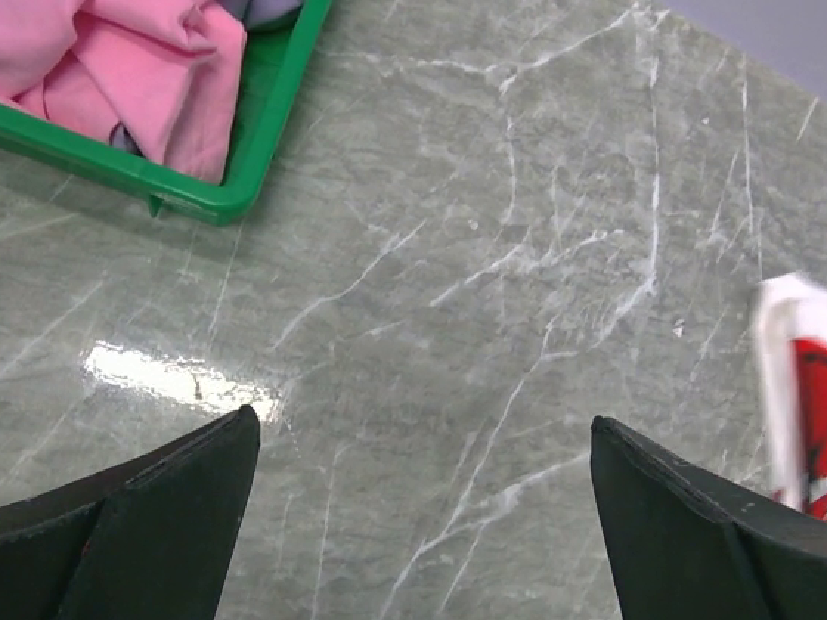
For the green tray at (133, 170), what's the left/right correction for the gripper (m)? My estimate is 0.14 m to the left.
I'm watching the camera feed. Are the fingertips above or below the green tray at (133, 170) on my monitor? The fingertips appear below the green tray at (133, 170) in the image.
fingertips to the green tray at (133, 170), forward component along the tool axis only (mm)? Still 151 mm.
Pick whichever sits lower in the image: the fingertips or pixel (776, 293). In the image, the fingertips appear lower than pixel (776, 293).
